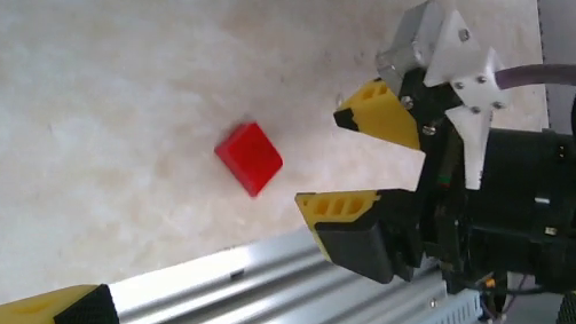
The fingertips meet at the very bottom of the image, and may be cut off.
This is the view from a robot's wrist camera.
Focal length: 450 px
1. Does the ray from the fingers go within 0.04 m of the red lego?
No
